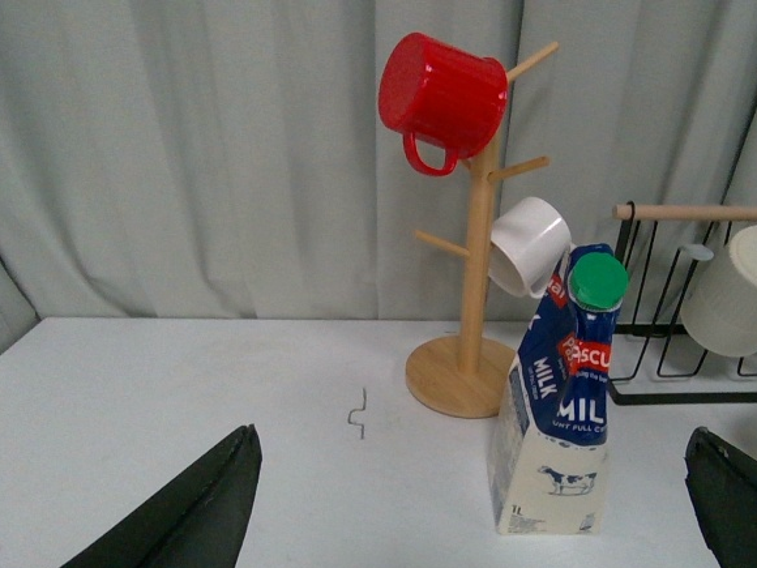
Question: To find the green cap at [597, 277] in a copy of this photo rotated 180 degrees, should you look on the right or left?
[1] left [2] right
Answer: 1

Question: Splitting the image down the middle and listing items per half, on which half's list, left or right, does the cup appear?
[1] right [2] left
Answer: 1

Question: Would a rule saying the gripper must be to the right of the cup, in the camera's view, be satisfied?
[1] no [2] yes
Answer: 1

